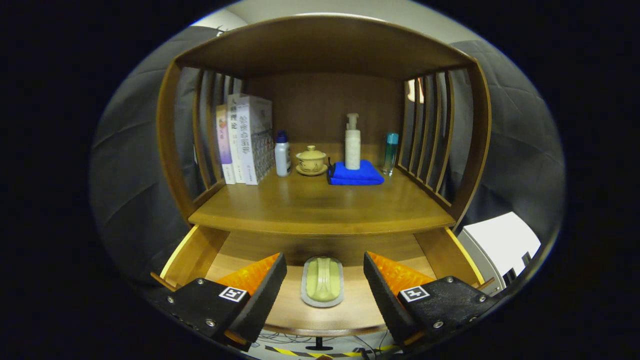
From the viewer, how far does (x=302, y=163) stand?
42.6 centimetres

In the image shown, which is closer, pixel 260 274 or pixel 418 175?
pixel 260 274

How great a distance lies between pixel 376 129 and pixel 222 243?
587 mm

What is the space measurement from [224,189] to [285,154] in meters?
0.192

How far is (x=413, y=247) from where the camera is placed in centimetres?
32.0

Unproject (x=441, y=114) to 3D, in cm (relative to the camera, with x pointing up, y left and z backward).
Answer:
(19.0, -27.1, -26.8)

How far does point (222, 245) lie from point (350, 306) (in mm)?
315

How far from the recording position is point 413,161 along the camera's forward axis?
1.415 ft

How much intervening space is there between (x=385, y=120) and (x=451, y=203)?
36.6cm

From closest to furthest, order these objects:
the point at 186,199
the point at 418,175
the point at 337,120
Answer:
1. the point at 186,199
2. the point at 418,175
3. the point at 337,120

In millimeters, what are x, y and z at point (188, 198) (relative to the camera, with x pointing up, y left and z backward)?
(-27, 266, -239)

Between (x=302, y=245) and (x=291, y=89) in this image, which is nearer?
(x=302, y=245)

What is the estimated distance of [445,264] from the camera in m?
0.215

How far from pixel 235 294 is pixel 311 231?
182 millimetres

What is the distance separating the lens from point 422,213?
276mm

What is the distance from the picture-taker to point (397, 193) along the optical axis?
14.09 inches

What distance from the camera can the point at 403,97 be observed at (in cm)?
41.6

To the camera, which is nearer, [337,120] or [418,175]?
[418,175]

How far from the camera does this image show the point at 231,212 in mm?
276

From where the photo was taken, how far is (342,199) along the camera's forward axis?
0.334 meters

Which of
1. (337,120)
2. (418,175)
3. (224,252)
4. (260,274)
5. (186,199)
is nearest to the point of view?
(260,274)

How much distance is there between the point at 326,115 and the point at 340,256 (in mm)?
450

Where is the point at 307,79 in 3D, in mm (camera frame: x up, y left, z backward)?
(384, 51, -404)
